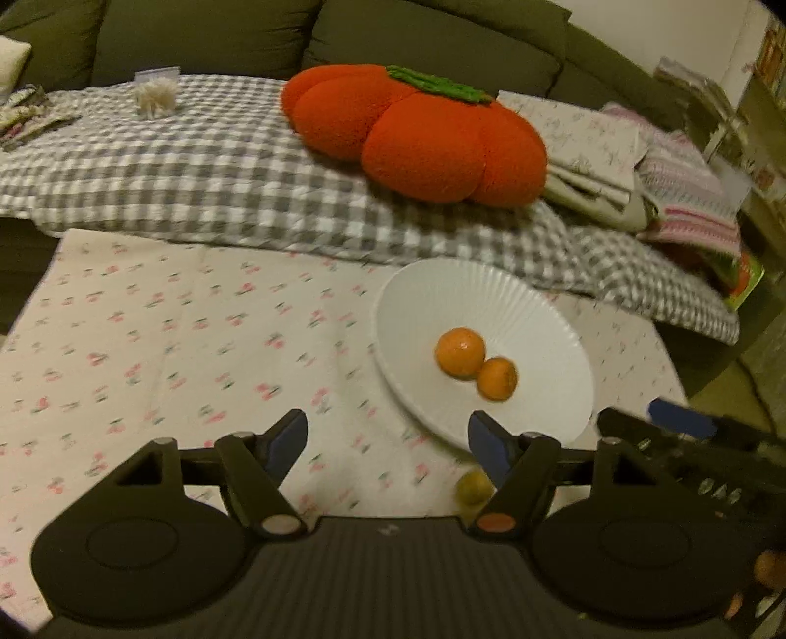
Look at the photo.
The distance from the camera to the white ribbed plate at (531,315) is 0.36 metres.
distance from the orange pumpkin cushion at (418,133) to the smaller orange at (497,379) is roughly 0.24 metres
In the real scene, the white ribbed plate at (531,315) and the small yellowish fruit at (473,488) are separated by 0.20 metres, point to point.
